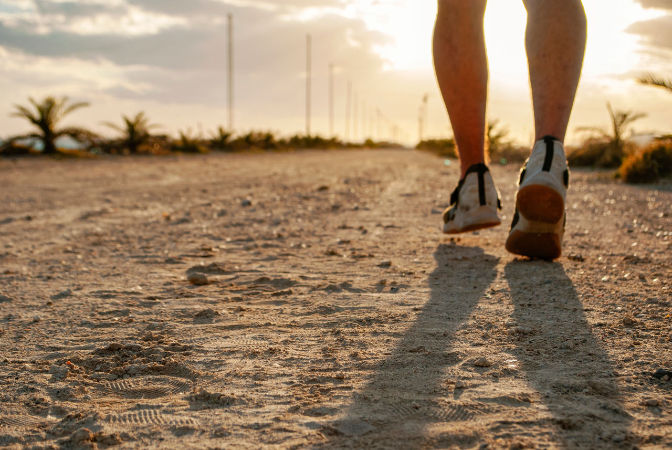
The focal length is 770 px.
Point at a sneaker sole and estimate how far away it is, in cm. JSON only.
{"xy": [475, 221], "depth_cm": 153.1}
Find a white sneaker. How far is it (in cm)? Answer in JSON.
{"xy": [541, 202], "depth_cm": 146.8}
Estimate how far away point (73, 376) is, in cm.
132.2
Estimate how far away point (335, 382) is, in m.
1.305
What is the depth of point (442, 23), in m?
1.563
